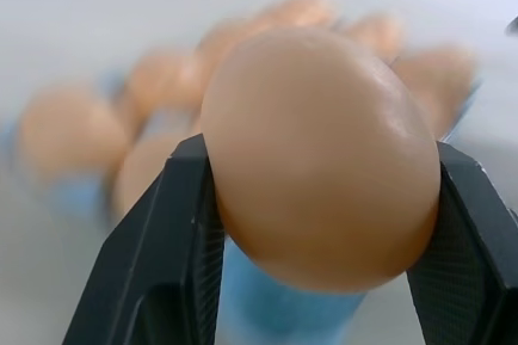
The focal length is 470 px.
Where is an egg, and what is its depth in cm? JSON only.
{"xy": [322, 152], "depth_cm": 7.2}
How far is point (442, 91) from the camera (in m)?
0.253
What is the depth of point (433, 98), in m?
0.248
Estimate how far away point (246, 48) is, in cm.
8.8
